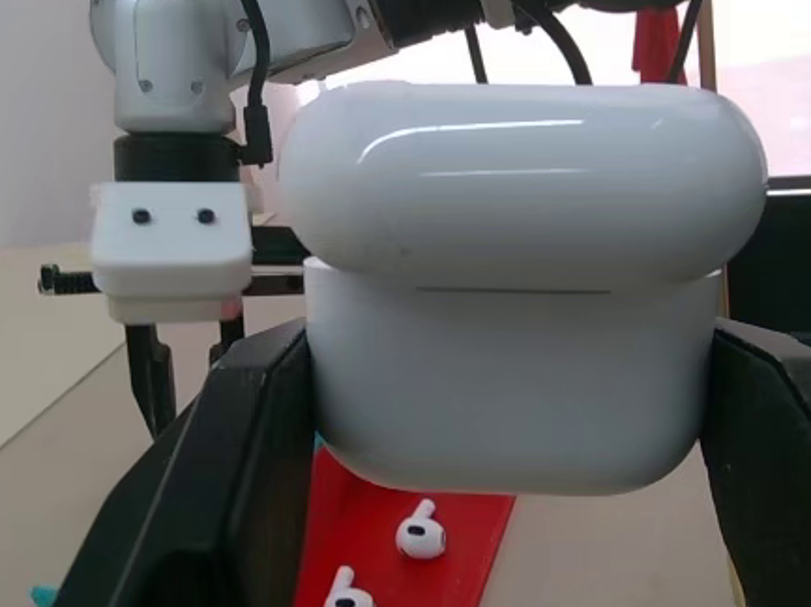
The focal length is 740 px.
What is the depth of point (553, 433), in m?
0.087
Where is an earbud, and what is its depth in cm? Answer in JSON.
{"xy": [420, 534], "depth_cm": 25.7}
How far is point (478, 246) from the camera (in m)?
0.075
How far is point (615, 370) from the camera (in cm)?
8.4
